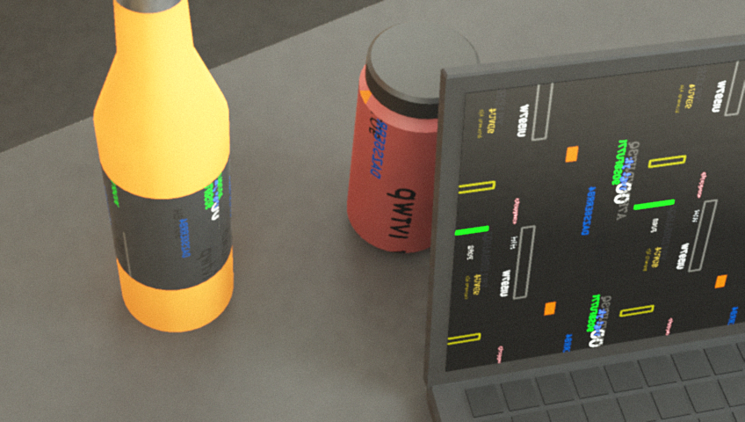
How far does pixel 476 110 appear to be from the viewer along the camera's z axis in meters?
0.501

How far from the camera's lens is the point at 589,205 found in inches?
21.65

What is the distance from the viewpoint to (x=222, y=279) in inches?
23.93

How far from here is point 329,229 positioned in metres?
0.669

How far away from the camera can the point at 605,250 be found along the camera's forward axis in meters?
0.570

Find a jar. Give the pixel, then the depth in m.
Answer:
(400,133), 0.578 m

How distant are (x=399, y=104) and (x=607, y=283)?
0.451 feet

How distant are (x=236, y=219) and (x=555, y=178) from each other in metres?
0.210

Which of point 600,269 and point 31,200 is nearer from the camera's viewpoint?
point 600,269

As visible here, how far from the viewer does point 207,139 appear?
0.516 m

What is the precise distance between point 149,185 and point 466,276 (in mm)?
155

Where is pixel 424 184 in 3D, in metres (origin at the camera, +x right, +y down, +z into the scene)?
(0.027, -0.014, 0.608)

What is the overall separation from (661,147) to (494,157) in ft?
0.267

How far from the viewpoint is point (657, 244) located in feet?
1.892

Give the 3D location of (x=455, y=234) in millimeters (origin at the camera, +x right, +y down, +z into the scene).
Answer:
(38, 11, 541)

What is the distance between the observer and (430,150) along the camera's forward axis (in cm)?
58.7

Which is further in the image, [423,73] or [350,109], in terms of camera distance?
[350,109]

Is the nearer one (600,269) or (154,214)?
(154,214)
